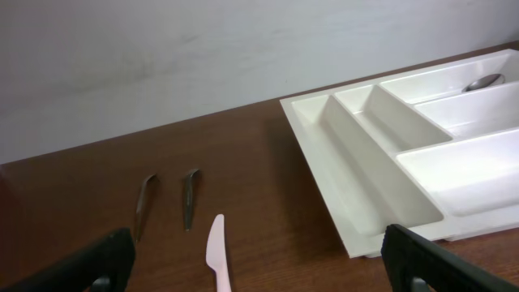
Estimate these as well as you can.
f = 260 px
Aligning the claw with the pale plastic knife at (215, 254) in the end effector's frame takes 49 mm left and 162 mm down.
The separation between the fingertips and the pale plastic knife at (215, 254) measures 218 mm.
